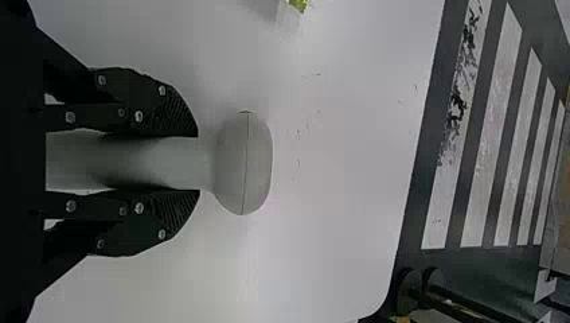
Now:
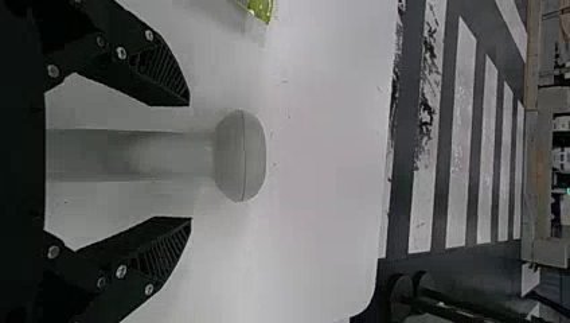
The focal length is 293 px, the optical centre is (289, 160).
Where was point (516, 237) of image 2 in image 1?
[537, 242]
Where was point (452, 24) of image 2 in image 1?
[497, 13]
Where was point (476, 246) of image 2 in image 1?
[492, 248]
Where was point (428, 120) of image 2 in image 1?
[458, 114]
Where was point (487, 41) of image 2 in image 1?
[533, 32]
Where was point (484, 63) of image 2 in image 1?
[527, 57]
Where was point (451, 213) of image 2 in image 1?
[470, 212]
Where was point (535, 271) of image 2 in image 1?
[552, 278]
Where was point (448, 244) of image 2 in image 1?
[463, 243]
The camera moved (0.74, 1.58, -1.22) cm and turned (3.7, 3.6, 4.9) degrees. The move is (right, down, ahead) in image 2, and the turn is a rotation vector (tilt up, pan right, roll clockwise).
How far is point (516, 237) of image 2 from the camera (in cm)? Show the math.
Same point in image 1: (537, 242)
Lens distortion: small
Without the rotation = (537, 242) rotated by (-3.7, -3.6, -4.9) degrees = (517, 238)
Parallax in x = 517 - 516 = 1 px, too small to triangulate
Depth by eye ≈ 470.6 cm
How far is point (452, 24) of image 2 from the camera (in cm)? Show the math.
Same point in image 1: (497, 13)
Lens distortion: small
Without the rotation = (497, 13) rotated by (-3.7, -3.6, -4.9) degrees = (453, 26)
Parallax in y = 26 - 24 = 2 px, too small to triangulate
Depth by eye ≈ 272.1 cm
